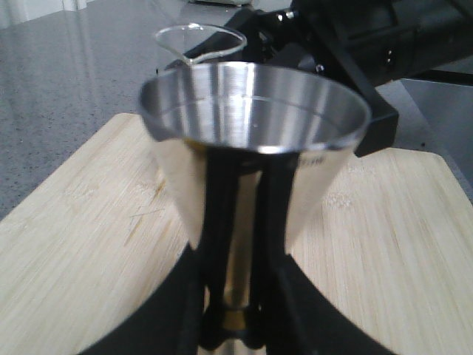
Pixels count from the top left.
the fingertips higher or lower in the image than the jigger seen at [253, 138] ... lower
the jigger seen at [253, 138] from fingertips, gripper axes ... right 0.2 inches, up 1.7 inches, back 0.0 inches
